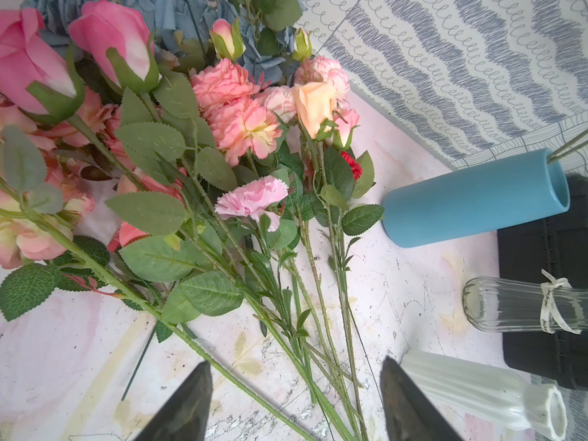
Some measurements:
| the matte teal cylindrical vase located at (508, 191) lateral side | right |
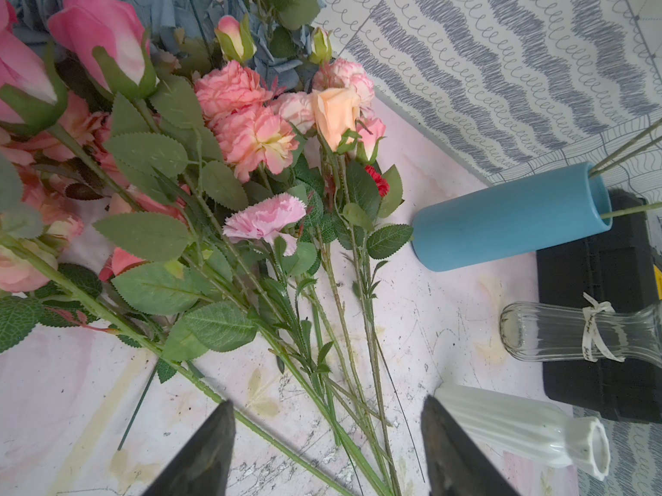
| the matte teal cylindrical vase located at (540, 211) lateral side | right |
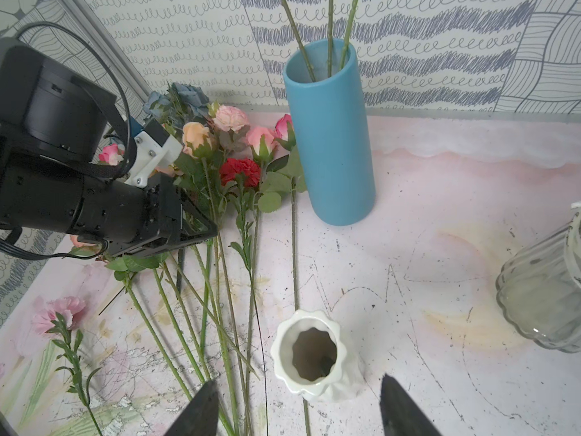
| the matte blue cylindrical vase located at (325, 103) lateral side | right |
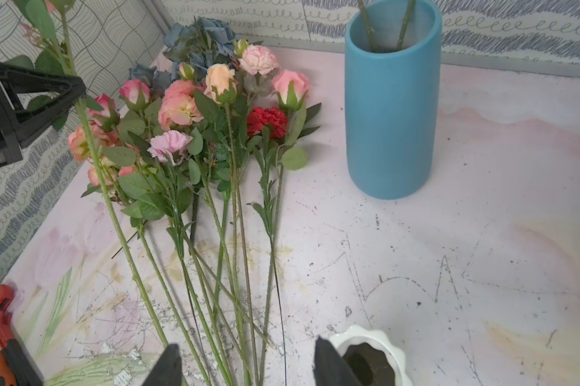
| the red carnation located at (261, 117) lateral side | right |
